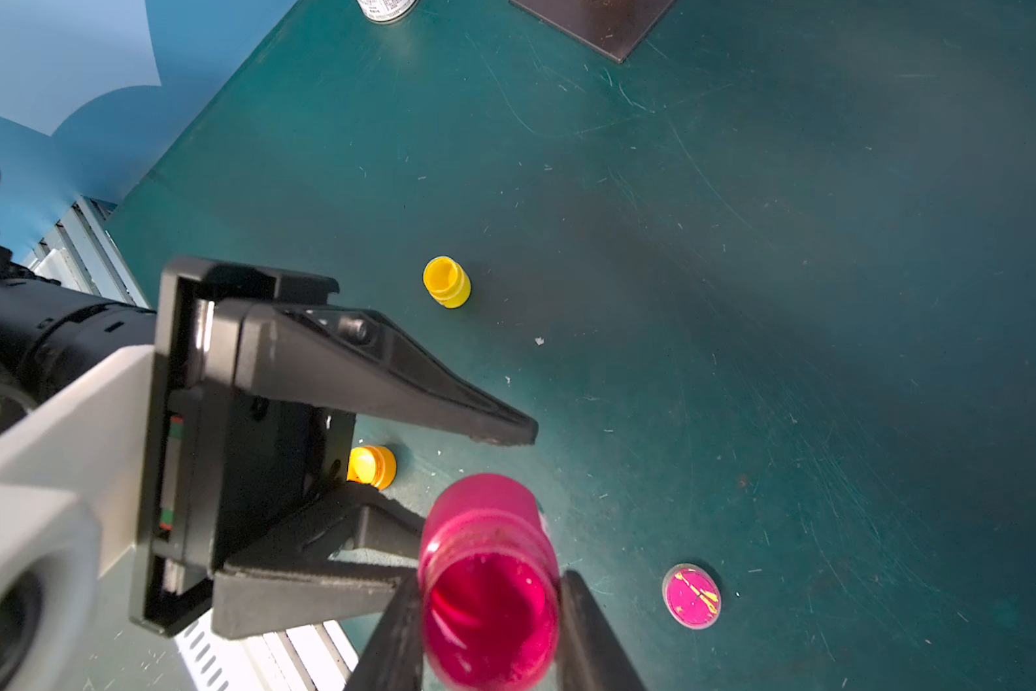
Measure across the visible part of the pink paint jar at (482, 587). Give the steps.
Physical size ~ 2.7 cm
Opposite edges: (420, 587), (557, 587)
Size in pixels = 557 - 420 = 137 px
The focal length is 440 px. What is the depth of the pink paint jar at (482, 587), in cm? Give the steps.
Depth = focal length * physical size / size in pixels = 440 * 2.7 / 137 = 8.7 cm
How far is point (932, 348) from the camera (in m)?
0.29
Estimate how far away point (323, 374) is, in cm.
12.0
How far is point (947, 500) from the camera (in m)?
0.27
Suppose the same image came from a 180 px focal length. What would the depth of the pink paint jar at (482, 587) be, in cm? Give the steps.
Depth = focal length * physical size / size in pixels = 180 * 2.7 / 137 = 3.5 cm
